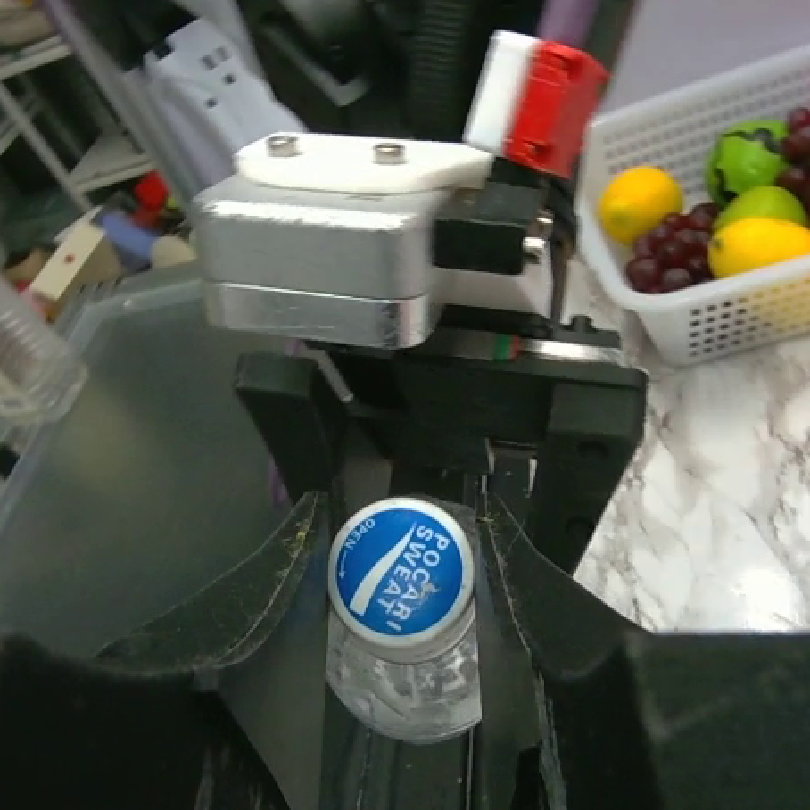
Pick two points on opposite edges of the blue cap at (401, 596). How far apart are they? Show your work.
True span ≈ 3.0 cm
Edge pixels: (401, 498), (401, 661)
Span in pixels = 661 − 498 = 163 px
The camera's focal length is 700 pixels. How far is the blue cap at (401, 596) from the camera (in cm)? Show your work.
Depth = focal length × true span / span in pixels = 700 × 3.0 / 163 = 12.9 cm
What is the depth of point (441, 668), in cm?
13.6
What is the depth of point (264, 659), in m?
0.071
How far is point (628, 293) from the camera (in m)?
0.474
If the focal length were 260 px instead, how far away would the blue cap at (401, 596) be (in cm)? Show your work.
Depth = focal length × true span / span in pixels = 260 × 3.0 / 163 = 4.8 cm
